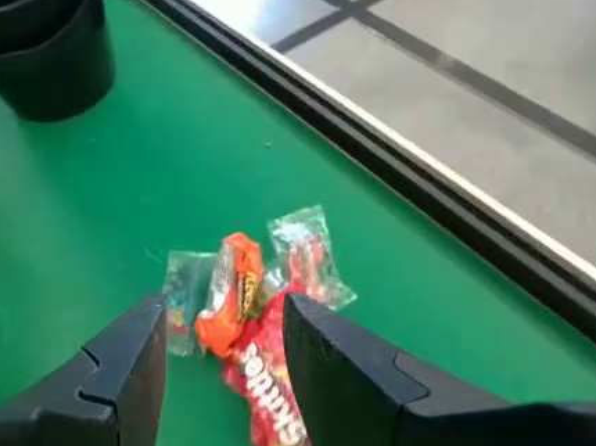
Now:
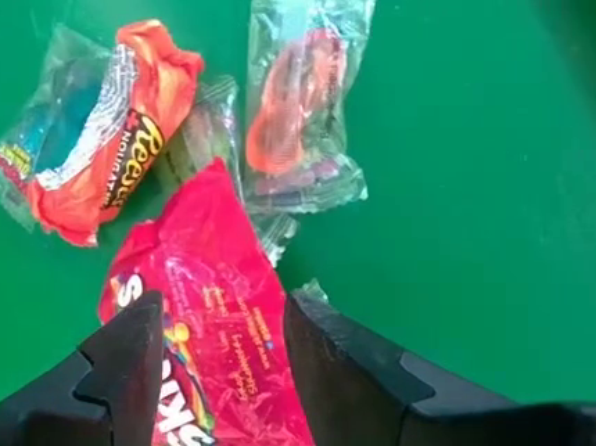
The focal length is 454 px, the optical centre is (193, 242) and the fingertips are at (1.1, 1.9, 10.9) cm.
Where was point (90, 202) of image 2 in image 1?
[230, 321]
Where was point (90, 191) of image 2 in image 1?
[229, 315]
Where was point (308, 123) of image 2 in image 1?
[318, 272]
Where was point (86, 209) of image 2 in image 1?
[229, 326]
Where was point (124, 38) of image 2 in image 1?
[227, 241]
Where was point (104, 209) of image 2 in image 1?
[237, 324]
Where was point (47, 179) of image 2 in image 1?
[203, 314]
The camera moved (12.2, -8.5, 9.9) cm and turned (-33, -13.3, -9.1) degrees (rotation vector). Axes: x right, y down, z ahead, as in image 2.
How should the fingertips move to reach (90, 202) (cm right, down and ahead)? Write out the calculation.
Same point in image 1: (230, 321)
Lens distortion: small
Corrected for the turn = (230, 321) rotated by (33, 13.3, 9.1) degrees = (357, 61)
Parallax in x = 357 - 90 = 267 px
Pixels from centre = 357 - 193 = 164 px
Depth = (focal length · move right - pixels from centre · move ahead) / parallax = (454 · 12.2 - 164 · 9.9) / 267 = (5538.8 - 1623.6) / 267 = 3915.2 / 267 = 14.7 cm
Right of the camera = (x - centre x) · depth / focal length = (90 - 193) · 14.7 / 454 = -3.3 cm
Down from the camera = (y - centre y) · depth / focal length = (202 - 242) · 14.7 / 454 = -1.3 cm
From the fingertips = (right, down, depth) - fingertips = (-3.3, -1.3, 14.7) - (1.1, 1.9, 10.9) = (-4.4, -3.2, 3.8) cm
Would the fingertips close on that exact spot? no
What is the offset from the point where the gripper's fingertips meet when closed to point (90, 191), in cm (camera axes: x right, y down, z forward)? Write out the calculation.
Same point in image 1: (229, 315)
Lens distortion: small
Corrected for the turn = (229, 315) rotated by (33, 13.3, 9.1) degrees = (358, 53)
Parallax in x = 358 - 90 = 268 px
Pixels from centre = 358 - 193 = 165 px
Depth = (focal length · move right - pixels from centre · move ahead) / parallax = (454 · 12.2 - 165 · 9.9) / 268 = (5538.8 - 1633.5) / 268 = 3905.3 / 268 = 14.6 cm
Right of the camera = (x - centre x) · depth / focal length = (90 - 193) · 14.6 / 454 = -3.3 cm
Down from the camera = (y - centre y) · depth / focal length = (191 - 242) · 14.6 / 454 = -1.6 cm
From the fingertips = (right, down, depth) - fingertips = (-3.3, -1.6, 14.6) - (1.1, 1.9, 10.9) = (-4.4, -3.5, 3.7) cm
Would the fingertips close on that exact spot? no
